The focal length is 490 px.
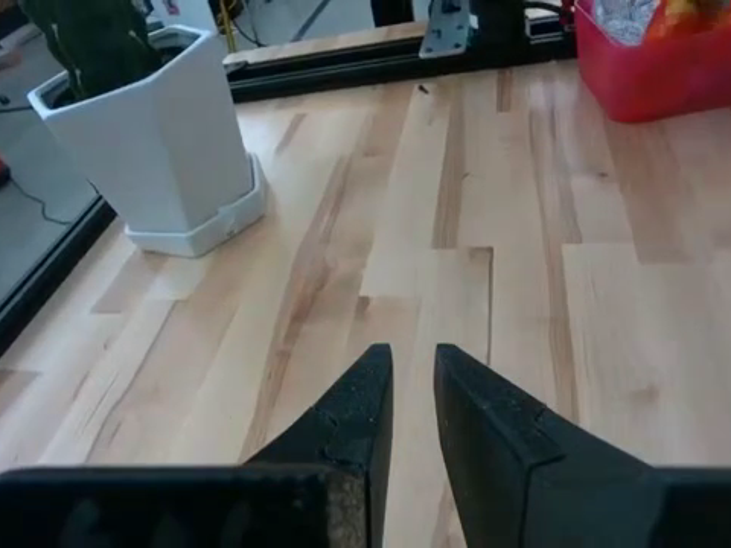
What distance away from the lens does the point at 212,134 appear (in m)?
0.37

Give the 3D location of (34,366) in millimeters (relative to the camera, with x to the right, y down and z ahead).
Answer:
(-241, 67, 356)

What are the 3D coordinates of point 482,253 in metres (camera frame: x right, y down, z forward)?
(0.079, -0.014, 0.333)

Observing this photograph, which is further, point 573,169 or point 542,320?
point 573,169

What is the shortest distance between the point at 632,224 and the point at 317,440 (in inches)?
12.53

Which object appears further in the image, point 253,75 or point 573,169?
point 253,75

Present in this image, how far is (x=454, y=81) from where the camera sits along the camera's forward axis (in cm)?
52.0

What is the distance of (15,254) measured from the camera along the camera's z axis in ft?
7.23

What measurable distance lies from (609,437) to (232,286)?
0.26 metres

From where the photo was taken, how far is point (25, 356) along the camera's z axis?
1.198 feet

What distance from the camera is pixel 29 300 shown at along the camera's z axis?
15.66 inches

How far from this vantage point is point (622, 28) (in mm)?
374

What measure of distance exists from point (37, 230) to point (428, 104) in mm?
2436

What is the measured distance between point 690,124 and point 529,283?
0.21 m

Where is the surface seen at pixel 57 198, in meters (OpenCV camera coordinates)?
(-1.573, -0.384, 2.508)

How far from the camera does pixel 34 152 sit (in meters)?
3.00

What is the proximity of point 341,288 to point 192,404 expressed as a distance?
12.0cm

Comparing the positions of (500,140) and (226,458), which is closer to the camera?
(226,458)

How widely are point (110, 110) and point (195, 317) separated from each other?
5.81 inches

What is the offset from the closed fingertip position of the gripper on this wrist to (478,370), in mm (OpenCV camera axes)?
(10, -2, -19)

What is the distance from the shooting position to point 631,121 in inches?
15.71

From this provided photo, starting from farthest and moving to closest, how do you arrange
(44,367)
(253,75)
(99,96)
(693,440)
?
1. (253,75)
2. (44,367)
3. (99,96)
4. (693,440)

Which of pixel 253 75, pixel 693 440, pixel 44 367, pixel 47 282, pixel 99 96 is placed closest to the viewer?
pixel 693 440

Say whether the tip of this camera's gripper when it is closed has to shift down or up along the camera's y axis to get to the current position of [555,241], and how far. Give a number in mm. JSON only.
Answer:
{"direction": "up", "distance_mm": 42}

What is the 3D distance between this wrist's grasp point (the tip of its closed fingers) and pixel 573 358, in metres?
0.18

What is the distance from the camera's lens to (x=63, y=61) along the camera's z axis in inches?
13.14

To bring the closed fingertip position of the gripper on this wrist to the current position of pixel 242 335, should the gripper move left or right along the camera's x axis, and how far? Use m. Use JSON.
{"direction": "left", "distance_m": 0.093}
